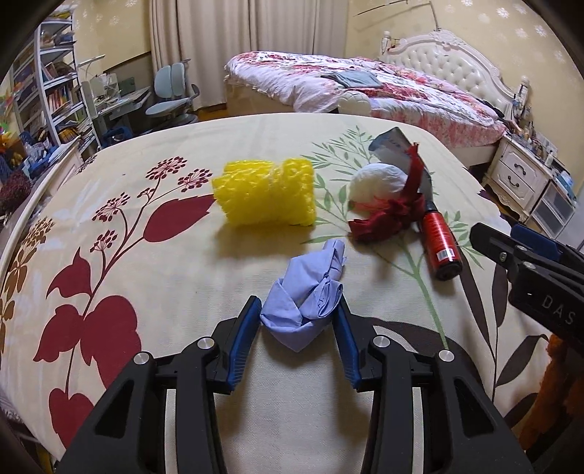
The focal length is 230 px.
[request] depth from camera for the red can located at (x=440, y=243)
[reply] The camera is 13.7 centimeters from the red can located at (x=440, y=243).
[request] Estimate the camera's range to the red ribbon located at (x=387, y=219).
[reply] Looks like 14.2 centimeters.
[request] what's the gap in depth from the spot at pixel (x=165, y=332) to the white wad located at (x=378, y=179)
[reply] Roughly 4.3 centimeters farther from the camera.
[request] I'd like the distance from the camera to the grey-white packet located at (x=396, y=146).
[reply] Looks like 15.1 centimeters.
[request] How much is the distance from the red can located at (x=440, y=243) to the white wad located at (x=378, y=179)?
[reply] About 6.7 centimeters apart.
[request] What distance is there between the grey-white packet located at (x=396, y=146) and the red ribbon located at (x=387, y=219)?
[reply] Just about 6.3 centimeters.
